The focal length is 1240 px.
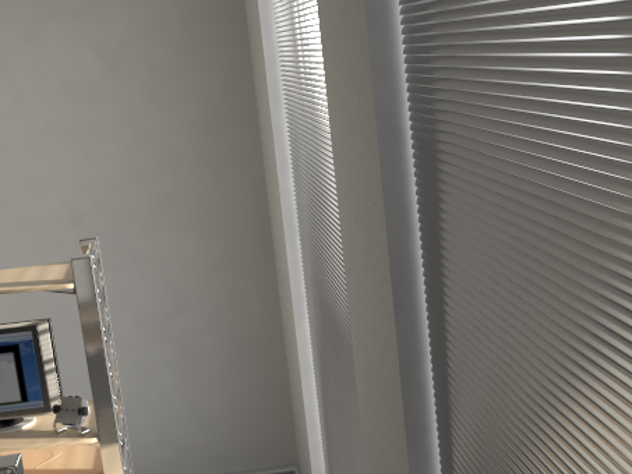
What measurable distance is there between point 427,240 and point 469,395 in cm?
39

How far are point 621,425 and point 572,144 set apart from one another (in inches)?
14.3

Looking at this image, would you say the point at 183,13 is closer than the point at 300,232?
No

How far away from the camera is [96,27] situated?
6116 mm

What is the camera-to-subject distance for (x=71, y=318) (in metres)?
6.30

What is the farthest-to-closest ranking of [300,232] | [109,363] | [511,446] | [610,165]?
[300,232] → [109,363] → [511,446] → [610,165]

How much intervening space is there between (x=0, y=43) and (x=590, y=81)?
497 cm

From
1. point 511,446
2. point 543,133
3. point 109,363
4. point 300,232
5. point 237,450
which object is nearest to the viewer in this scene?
point 543,133

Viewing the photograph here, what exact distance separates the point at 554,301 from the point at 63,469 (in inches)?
129

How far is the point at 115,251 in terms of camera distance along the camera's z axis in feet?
20.6

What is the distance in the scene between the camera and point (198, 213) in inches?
248

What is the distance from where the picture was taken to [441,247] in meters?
2.53

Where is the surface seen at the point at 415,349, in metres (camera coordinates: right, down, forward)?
(0.22, 0.25, 2.80)

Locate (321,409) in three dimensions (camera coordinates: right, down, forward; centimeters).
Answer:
(3, 78, 553)

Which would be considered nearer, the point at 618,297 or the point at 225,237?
the point at 618,297

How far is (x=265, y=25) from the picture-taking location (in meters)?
5.42

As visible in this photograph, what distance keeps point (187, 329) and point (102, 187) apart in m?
0.85

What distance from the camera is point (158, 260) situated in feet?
20.7

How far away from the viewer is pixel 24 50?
20.0 ft

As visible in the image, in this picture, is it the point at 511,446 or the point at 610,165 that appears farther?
the point at 511,446

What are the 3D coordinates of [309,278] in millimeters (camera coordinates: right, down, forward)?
(-31, 179, 5345)

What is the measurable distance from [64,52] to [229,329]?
1619mm

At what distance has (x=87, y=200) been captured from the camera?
6227mm
